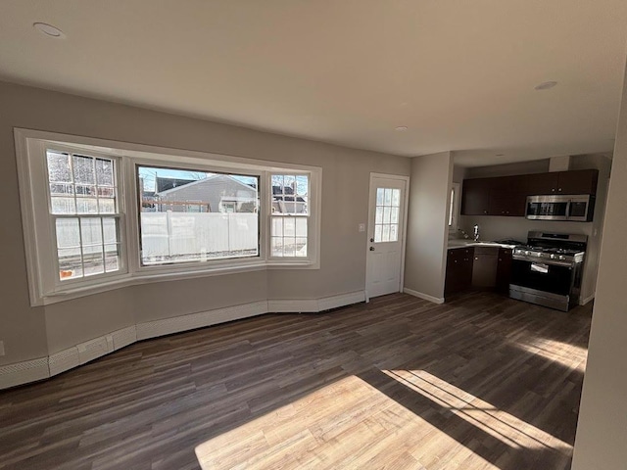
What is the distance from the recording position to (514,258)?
4691 mm

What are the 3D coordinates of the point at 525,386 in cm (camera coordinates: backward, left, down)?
(-242, -194, 138)

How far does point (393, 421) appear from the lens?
6.56ft

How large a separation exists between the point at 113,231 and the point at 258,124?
2.01 meters

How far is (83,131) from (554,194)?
6.46m

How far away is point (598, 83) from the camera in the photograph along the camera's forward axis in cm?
191

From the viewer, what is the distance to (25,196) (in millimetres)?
2250

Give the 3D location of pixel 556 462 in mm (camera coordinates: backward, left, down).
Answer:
(-1686, -1547, 1447)

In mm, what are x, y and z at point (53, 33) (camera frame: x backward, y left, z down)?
(-1516, 1486, -1150)

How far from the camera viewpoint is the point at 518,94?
83.4 inches

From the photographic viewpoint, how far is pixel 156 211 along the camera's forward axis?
125 inches

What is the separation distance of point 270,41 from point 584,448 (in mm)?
2344

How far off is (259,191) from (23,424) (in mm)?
3065

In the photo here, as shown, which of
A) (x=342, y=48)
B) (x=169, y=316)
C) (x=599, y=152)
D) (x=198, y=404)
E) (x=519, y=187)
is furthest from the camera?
(x=519, y=187)

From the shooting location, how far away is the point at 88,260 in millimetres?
2721

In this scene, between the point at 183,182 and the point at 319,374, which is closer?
the point at 319,374

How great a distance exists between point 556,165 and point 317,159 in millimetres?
4147

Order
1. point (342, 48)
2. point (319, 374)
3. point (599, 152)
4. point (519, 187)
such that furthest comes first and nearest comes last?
1. point (519, 187)
2. point (599, 152)
3. point (319, 374)
4. point (342, 48)

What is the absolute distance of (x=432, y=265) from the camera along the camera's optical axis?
452 centimetres

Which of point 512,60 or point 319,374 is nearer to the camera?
point 512,60

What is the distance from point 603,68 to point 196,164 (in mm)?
3742

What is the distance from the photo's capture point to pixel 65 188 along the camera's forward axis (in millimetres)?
2525

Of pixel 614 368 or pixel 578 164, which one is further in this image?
pixel 578 164
